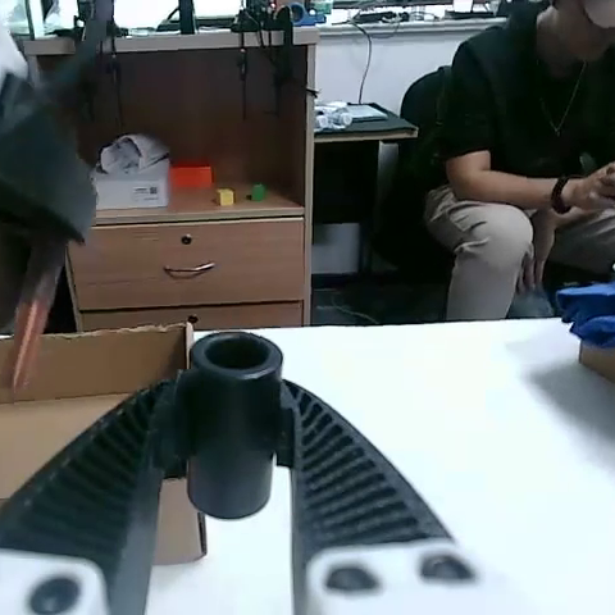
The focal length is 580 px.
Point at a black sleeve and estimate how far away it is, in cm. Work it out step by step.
Pixel: (468, 127)
Edge pixels: (467, 41), (467, 153)
Span in pixels = 153 - 41 = 112 px
True span: about 23.9 cm
Depth = focal length * true span / span in pixels = 580 * 23.9 / 112 = 123.8 cm
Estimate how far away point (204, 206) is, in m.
1.12
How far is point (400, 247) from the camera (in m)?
1.69
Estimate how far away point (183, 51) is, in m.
1.20
